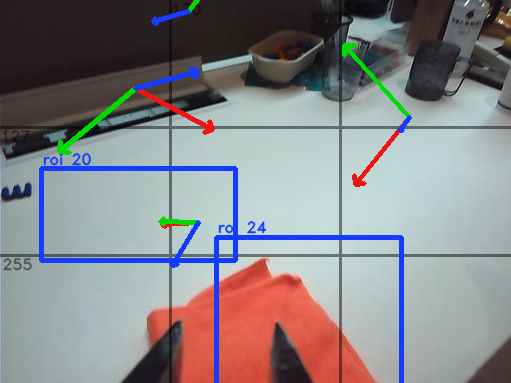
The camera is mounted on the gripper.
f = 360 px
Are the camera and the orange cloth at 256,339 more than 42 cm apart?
no

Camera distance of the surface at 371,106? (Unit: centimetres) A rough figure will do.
The surface at 371,106 appears at a camera distance of 69 cm.

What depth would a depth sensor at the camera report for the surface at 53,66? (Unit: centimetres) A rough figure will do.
The distance between the lens and the surface at 53,66 is 60 cm.

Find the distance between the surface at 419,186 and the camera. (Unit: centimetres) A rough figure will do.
The depth of the surface at 419,186 is 51 cm.

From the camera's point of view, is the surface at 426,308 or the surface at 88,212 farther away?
Comparing how far the surface at 88,212 and the surface at 426,308 are from the camera, the farther is the surface at 88,212.

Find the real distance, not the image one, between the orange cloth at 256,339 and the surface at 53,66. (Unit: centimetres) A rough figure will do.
The real-world distance between the orange cloth at 256,339 and the surface at 53,66 is approximately 56 cm.

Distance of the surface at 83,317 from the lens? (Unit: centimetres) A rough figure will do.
From the viewpoint of this photo, the surface at 83,317 is 35 cm away.

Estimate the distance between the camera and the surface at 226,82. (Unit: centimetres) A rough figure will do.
The surface at 226,82 lies at roughly 74 cm from the camera.

